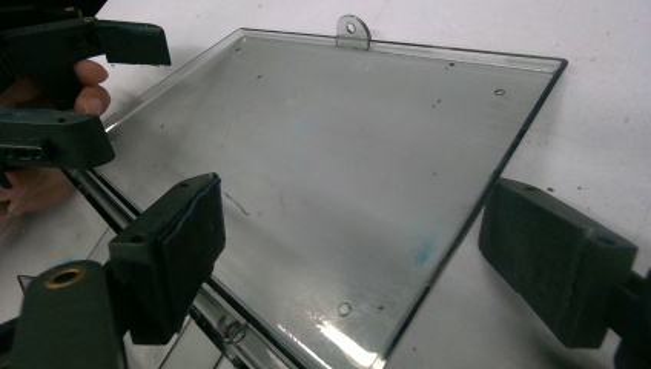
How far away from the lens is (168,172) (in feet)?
0.625

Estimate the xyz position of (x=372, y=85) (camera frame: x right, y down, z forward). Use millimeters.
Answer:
(21, -44, 150)

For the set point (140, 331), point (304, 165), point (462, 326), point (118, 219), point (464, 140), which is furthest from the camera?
point (118, 219)

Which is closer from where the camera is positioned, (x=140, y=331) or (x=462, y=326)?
(x=140, y=331)

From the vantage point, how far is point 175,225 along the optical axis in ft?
0.235

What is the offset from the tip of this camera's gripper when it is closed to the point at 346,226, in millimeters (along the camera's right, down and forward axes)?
(-1, 9, 13)

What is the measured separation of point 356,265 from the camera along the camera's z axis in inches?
4.59

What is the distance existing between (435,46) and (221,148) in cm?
11.6

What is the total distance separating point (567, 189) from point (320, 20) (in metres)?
0.150

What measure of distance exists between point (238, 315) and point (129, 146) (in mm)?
156

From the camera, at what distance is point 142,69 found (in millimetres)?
267

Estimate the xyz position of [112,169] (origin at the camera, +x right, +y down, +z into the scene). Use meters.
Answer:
(-0.141, -0.009, 0.220)

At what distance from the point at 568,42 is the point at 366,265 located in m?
0.106

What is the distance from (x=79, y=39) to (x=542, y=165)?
9.65 inches

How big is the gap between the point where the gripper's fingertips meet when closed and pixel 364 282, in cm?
2.7

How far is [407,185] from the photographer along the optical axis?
121 mm

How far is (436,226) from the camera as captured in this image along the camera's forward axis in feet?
0.361

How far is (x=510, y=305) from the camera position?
0.092 m

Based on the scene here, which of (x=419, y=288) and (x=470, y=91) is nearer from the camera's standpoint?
(x=419, y=288)

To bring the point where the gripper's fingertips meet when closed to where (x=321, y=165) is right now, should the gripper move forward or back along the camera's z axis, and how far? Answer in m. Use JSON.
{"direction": "forward", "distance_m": 0.031}

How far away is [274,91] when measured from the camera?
0.179 metres

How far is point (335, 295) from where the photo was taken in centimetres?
11.5

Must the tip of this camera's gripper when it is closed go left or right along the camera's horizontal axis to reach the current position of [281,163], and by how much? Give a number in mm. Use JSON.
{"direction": "left", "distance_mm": 29}

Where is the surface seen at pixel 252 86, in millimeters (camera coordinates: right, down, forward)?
(-41, -55, 190)

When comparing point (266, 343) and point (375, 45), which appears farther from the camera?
point (375, 45)

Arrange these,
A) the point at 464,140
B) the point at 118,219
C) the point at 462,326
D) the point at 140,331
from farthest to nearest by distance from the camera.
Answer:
1. the point at 118,219
2. the point at 464,140
3. the point at 462,326
4. the point at 140,331

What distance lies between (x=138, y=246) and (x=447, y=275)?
0.277 ft
